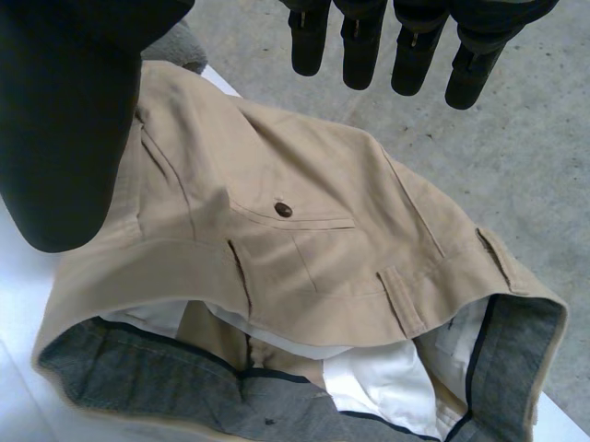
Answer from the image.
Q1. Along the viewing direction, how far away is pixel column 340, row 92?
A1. around 63.0 centimetres

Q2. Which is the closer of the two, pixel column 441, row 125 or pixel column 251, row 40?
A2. pixel column 441, row 125

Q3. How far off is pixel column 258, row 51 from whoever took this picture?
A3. around 69.9 centimetres

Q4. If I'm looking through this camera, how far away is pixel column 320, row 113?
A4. around 65.2 centimetres

